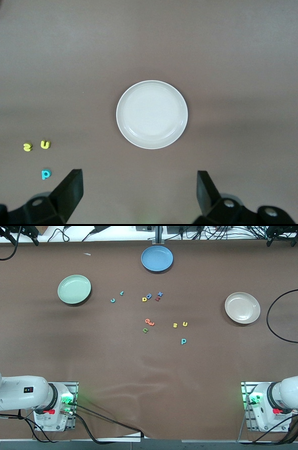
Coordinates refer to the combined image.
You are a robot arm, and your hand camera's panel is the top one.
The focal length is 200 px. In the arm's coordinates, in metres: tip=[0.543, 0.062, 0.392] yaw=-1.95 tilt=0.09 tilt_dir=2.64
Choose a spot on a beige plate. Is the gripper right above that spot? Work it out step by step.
Beige plate: at (151, 114)
Spot straight below the gripper: (150, 96)
Offset right in the picture: about 0.003 m
Offset up in the picture: about -0.053 m
Picture right, in the arm's axes = (cos(yaw), sin(yaw)) = (cos(-1.95), sin(-1.95)) = (-0.370, -0.929)
Picture up, in the arm's axes = (-sin(yaw), cos(yaw)) = (0.929, -0.370)
Move = offset right * picture right + offset up * picture up = 0.003 * (-0.370, -0.929) + (-0.053) * (0.929, -0.370) = (-0.050, 0.017) m
New position = tip + move = (0.543, 0.062) + (-0.050, 0.017) = (0.493, 0.079) m
Length of the move = sqrt((-0.050)^2 + 0.017^2) = 0.053 m
Lined up (within 0.02 m)? 0.053 >= 0.02, so no
